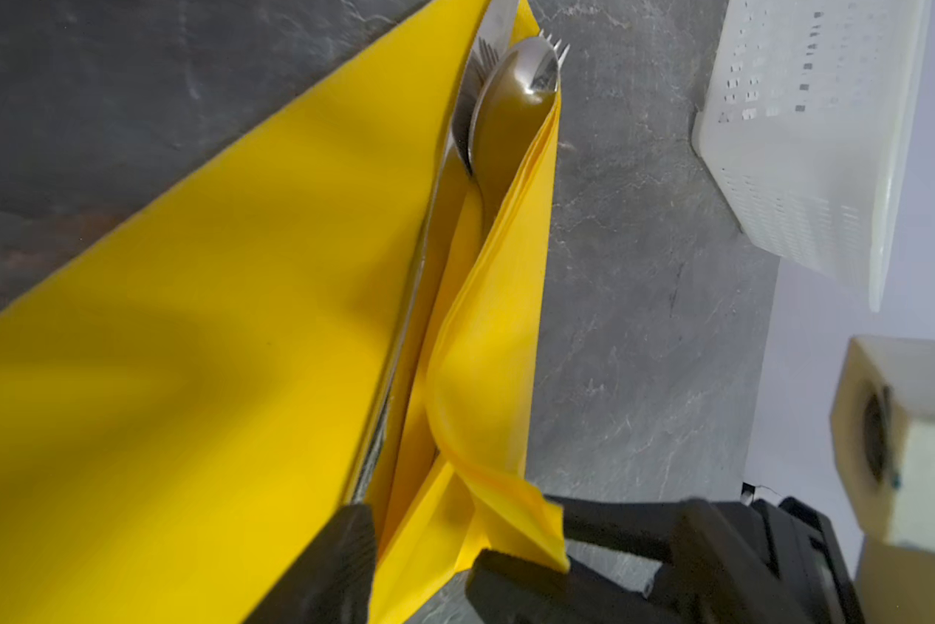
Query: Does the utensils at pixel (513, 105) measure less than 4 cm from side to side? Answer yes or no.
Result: Yes.
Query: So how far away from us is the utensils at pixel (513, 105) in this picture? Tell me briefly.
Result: Depth: 15.7 cm.
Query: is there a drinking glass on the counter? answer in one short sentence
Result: no, there's no drinking glass in view.
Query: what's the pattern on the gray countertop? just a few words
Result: pale, marble-like veins
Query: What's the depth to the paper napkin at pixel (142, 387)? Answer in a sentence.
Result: The paper napkin at pixel (142, 387) sits about 9.9 cm away.
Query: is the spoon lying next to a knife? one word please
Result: yes
